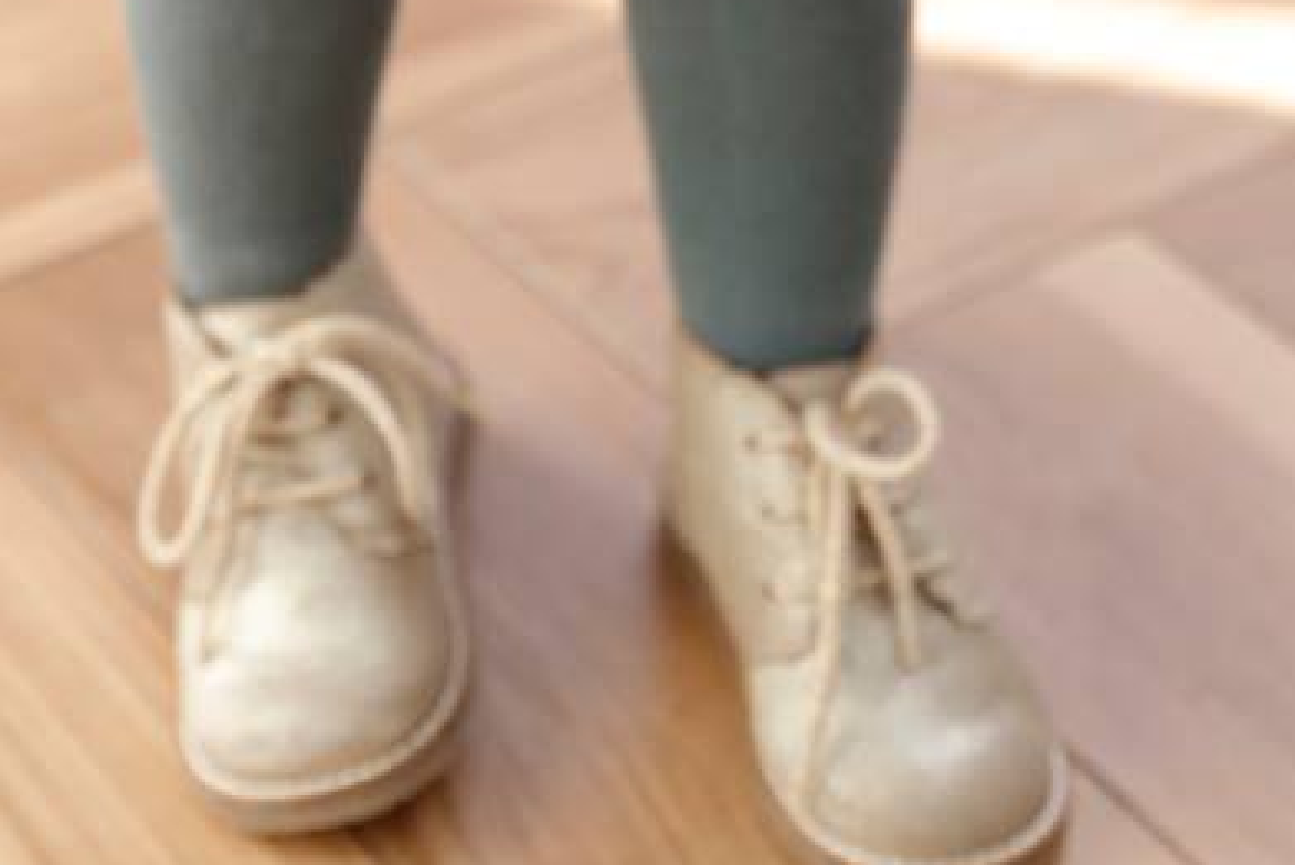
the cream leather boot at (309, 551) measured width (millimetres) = 73
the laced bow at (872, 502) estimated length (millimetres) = 98
